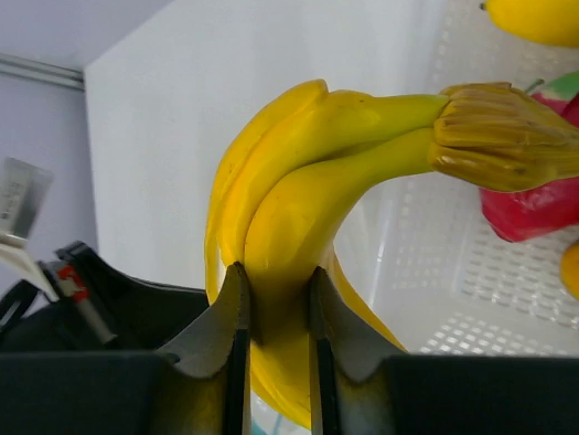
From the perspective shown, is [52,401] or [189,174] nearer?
[52,401]

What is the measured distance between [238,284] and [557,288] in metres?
0.33

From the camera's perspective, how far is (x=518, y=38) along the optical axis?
349 mm

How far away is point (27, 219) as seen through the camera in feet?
0.72

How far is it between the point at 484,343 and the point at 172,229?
0.49 metres

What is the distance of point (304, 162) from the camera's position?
127 mm

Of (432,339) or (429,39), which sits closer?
(429,39)

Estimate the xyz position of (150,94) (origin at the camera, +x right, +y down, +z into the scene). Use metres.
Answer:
(-0.229, -0.202, 0.711)

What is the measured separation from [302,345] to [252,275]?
0.090ft

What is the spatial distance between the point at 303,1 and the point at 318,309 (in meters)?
0.49

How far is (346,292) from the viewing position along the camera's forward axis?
149 millimetres

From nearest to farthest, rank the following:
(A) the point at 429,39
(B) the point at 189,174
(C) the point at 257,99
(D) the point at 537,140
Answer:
(D) the point at 537,140
(A) the point at 429,39
(C) the point at 257,99
(B) the point at 189,174

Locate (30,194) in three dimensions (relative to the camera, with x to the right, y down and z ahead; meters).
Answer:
(-0.135, -0.012, 0.222)

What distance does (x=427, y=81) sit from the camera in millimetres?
322

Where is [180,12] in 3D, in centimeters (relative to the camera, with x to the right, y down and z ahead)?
(-16.7, -31.3, 65.9)

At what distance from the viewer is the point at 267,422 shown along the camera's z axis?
0.56m

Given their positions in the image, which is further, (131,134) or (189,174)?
(131,134)

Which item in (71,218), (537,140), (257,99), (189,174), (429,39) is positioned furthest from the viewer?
(71,218)

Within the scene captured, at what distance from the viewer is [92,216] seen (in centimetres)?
87.6

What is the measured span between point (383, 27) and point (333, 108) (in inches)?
14.88

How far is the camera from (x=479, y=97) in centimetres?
12.2

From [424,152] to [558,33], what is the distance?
26.7 centimetres

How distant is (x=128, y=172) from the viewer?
2.482ft
